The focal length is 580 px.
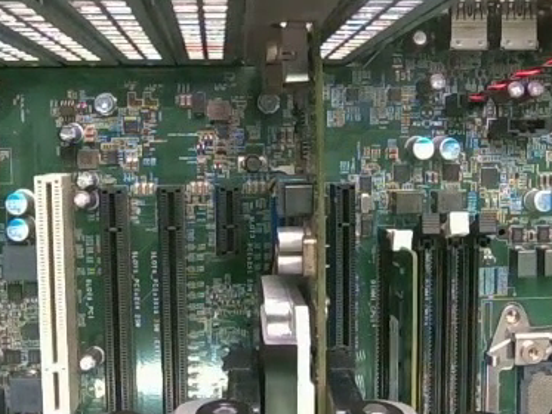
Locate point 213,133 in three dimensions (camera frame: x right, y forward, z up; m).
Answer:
(-0.023, 0.211, 0.027)

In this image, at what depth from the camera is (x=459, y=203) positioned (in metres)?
0.219

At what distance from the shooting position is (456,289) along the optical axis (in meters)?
0.223

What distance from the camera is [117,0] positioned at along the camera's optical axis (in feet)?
0.374

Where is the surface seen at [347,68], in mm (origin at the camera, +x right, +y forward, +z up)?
(26, 214, 51)

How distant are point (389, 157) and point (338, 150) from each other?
0.065ft

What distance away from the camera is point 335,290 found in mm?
218

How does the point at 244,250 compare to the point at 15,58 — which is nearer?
the point at 15,58

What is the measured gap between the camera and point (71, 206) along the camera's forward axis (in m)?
0.206

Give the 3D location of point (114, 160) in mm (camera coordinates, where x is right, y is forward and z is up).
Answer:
(-58, 208, 17)

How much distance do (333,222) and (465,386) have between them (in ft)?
0.270

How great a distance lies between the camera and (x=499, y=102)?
21.7 centimetres

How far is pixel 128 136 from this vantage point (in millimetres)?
209

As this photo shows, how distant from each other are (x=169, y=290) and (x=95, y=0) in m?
0.124

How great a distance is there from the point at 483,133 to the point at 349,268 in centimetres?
7.1

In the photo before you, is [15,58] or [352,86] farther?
[352,86]

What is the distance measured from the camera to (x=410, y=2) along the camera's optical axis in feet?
0.396

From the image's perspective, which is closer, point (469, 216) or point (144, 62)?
point (144, 62)

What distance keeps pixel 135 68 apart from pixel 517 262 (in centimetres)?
15.9

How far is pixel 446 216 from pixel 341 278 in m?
0.044

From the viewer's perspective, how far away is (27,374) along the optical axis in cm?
21.2
